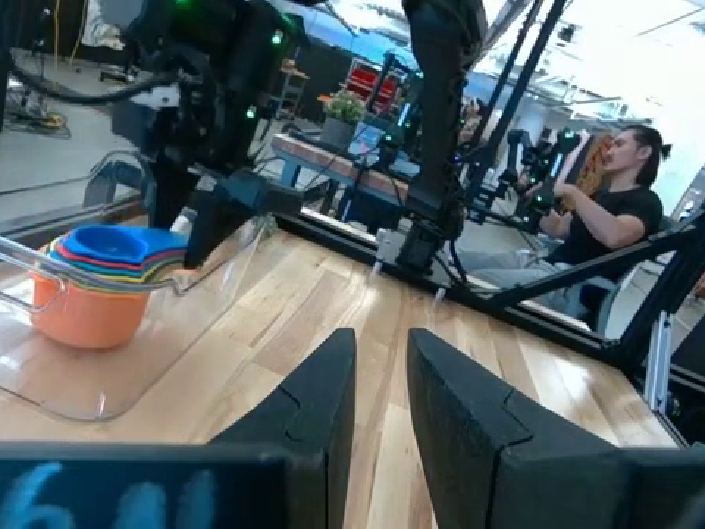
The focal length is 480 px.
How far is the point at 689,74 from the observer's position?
4.465m

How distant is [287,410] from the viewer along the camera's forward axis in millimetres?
66

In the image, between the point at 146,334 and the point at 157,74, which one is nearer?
the point at 157,74

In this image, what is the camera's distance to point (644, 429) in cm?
58.1

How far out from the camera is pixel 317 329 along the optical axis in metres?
0.513

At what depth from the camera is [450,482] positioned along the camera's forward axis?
0.252 feet

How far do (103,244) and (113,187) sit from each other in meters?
0.292

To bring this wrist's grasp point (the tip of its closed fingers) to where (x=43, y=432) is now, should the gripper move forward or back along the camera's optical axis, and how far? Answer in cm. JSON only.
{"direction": "forward", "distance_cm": 16.4}

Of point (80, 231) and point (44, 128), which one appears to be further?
point (44, 128)

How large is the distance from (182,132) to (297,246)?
0.407m

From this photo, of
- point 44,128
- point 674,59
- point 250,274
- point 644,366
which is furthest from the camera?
point 674,59

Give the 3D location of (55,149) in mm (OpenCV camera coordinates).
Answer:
(-2235, -867, 3518)

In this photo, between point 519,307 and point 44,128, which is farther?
point 44,128

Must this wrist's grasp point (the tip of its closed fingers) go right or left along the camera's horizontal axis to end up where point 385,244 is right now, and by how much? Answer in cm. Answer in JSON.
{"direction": "right", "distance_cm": 4.6}

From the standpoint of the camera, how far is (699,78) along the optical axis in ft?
14.505

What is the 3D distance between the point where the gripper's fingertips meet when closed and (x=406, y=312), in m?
0.547

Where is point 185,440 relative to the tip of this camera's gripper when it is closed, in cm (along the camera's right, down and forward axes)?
(-11.8, 9.6, 20.0)

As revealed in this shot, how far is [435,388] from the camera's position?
8.2 cm

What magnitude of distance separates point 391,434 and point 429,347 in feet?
1.066

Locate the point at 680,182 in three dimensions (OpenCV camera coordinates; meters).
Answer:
(3.136, -0.778, 4.569)

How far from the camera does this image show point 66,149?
3613 mm

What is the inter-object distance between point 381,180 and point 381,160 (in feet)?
0.476

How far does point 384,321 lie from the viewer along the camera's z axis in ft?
1.962

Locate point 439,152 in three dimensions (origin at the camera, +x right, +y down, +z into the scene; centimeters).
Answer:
(11.8, -15.1, 64.4)

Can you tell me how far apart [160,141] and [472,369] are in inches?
12.39

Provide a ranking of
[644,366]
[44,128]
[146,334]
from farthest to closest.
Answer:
[44,128] > [644,366] > [146,334]

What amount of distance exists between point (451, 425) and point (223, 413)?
0.301 m
